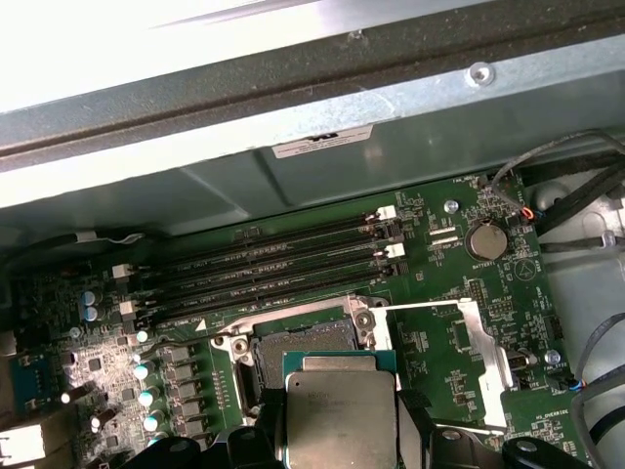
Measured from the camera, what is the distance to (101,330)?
22.4 cm

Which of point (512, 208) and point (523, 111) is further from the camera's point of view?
point (512, 208)

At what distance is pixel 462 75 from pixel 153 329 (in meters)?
0.209

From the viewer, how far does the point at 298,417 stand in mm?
143

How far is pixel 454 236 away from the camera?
22.1cm

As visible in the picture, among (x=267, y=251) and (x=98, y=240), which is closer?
(x=98, y=240)

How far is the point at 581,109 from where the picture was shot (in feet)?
0.471

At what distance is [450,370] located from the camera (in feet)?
0.709

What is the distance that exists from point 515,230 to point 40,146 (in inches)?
8.79

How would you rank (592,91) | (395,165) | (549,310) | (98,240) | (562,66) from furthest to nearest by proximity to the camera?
(549,310) > (98,240) > (395,165) > (592,91) > (562,66)

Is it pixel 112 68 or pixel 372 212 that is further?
pixel 112 68

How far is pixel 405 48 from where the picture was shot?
0.074 m

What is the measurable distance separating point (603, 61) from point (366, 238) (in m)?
0.150

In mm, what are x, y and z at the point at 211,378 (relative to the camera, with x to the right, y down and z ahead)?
(-58, 79, 220)

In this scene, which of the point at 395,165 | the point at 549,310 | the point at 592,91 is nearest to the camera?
the point at 592,91

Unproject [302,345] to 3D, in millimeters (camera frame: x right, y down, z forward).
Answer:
(-6, 59, 216)

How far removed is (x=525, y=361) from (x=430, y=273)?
67 millimetres

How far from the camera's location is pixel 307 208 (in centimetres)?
22.3

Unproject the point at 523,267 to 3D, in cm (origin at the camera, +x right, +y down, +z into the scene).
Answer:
(12.0, 1.6, 21.8)

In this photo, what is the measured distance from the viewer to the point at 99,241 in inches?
7.91

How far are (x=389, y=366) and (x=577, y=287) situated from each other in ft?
0.501

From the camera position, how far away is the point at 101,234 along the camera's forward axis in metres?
0.191

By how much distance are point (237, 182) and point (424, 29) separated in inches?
3.32
